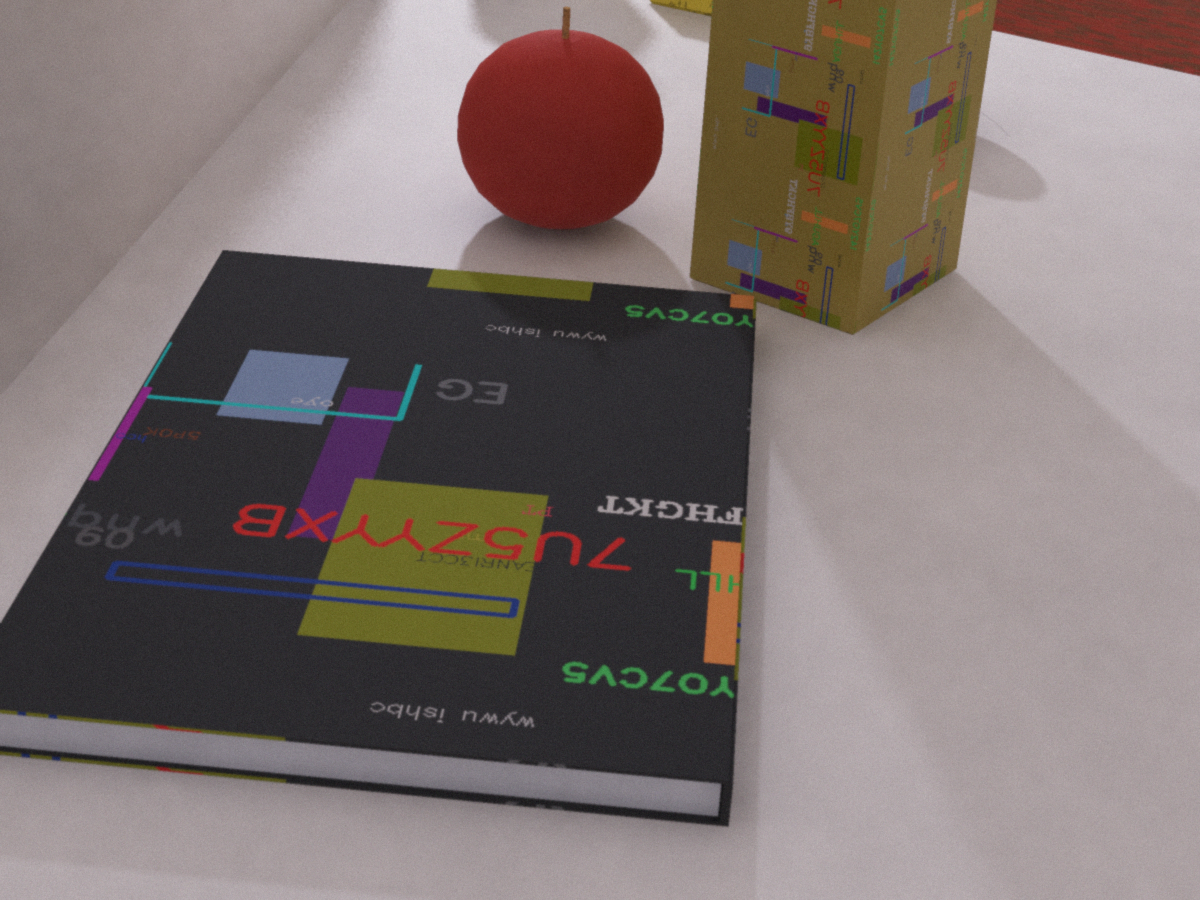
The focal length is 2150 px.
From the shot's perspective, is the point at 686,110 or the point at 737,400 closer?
the point at 737,400

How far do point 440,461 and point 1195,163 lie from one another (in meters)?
0.393

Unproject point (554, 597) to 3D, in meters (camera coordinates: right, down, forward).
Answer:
(-0.011, 0.035, 0.512)

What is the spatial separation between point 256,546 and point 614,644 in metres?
0.094

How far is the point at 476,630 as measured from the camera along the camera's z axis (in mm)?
498

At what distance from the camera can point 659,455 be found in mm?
576

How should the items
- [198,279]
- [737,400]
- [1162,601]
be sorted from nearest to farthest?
[1162,601]
[737,400]
[198,279]

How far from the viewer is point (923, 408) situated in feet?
2.084

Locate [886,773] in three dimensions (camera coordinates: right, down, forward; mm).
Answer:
(64, 72, 479)

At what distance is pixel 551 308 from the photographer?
65.2 centimetres

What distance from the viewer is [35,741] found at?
0.467m

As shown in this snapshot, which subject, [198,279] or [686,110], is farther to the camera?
[686,110]

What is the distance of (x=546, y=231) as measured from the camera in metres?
0.734

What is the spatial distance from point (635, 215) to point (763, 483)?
18.7cm

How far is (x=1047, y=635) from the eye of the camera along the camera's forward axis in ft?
1.746

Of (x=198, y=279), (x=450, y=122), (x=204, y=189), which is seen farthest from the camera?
(x=450, y=122)

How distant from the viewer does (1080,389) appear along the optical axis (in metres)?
0.652

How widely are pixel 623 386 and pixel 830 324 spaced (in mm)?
98

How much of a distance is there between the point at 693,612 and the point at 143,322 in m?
0.231

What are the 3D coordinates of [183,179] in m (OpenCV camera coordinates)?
(-0.145, -0.094, 0.748)

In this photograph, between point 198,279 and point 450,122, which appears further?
point 450,122

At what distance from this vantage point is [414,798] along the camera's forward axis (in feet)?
1.516

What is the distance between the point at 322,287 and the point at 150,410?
0.301 feet
